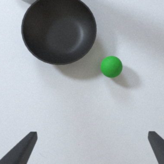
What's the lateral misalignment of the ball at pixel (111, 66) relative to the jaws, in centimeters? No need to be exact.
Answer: right 3
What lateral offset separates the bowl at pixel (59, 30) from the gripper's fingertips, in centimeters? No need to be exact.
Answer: left 7
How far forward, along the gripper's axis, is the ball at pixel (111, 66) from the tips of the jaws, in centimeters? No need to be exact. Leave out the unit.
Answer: 20
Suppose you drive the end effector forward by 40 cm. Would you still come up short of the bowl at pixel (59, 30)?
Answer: No
